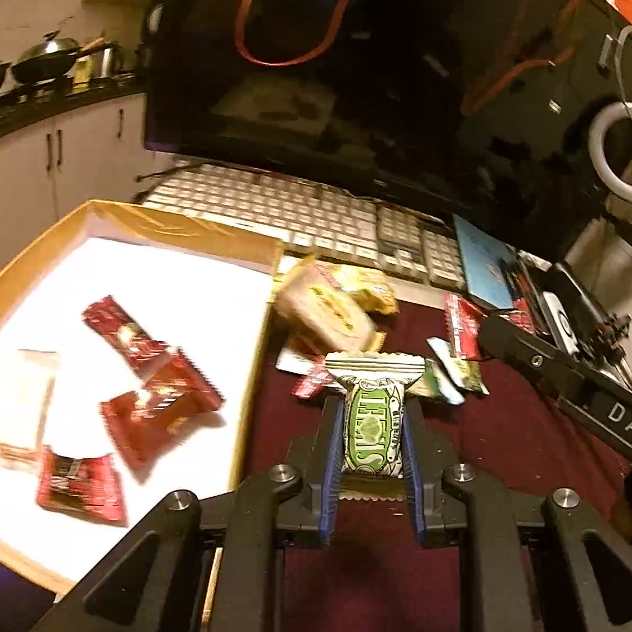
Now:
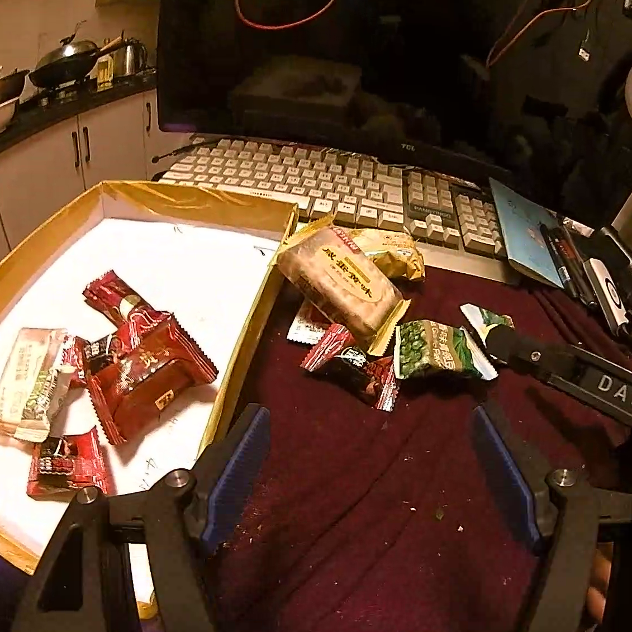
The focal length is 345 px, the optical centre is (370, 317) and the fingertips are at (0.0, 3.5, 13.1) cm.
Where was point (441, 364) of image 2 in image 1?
[415, 392]
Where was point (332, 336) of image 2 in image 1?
[319, 366]
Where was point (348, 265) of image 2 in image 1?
[332, 302]
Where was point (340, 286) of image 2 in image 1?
[326, 322]
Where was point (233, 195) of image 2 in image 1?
[221, 226]
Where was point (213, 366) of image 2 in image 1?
[219, 395]
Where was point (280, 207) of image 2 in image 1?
[265, 240]
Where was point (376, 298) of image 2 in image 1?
[357, 332]
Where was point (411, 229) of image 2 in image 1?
[383, 265]
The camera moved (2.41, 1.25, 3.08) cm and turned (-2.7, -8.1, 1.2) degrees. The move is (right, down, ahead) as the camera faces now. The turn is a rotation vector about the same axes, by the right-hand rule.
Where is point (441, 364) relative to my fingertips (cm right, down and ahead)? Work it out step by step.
Match in image 1: (415, 392)
Lens distortion: small
Corrected for the turn = (415, 392) rotated by (2.7, 8.1, -1.2) degrees = (467, 376)
Disparity in x = 467 - 441 = 26 px
Pixels from centre = 467 - 370 = 97 px
Depth = (focal length * move right - pixels from centre * move ahead) / disparity = (345 * 2.41 - 97 * 3.08) / 26 = (831.45 - 298.76) / 26 = 532.69 / 26 = 20.5 cm
Right of the camera = (x - centre x) * depth / focal length = (441 - 370) * 20.5 / 345 = 4.2 cm
Down from the camera = (y - centre y) * depth / focal length = (364 - 317) * 20.5 / 345 = 2.8 cm
From the fingertips = (right, down, depth) - fingertips = (4.2, 2.8, 20.5) - (0.0, 3.5, 13.1) = (4.2, -0.7, 7.4) cm
If I closed now, would that point be between the fingertips? no
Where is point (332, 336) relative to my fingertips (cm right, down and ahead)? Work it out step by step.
Match in image 1: (319, 366)
Lens distortion: small
Corrected for the turn = (319, 366) rotated by (2.7, 8.1, -1.2) degrees = (369, 350)
Disparity in x = 369 - 332 = 37 px
Pixels from centre = 369 - 370 = -1 px
Depth = (focal length * move right - pixels from centre * move ahead) / disparity = (345 * 2.41 - (-1) * 3.08) / 37 = (831.45 - (-3.08)) / 37 = 834.53 / 37 = 22.6 cm
Right of the camera = (x - centre x) * depth / focal length = (332 - 370) * 22.6 / 345 = -2.5 cm
Down from the camera = (y - centre y) * depth / focal length = (336 - 317) * 22.6 / 345 = 1.2 cm
From the fingertips = (right, down, depth) - fingertips = (-2.5, 1.2, 22.6) - (0.0, 3.5, 13.1) = (-2.5, -2.3, 9.5) cm
If I closed now, would that point be between the fingertips? no
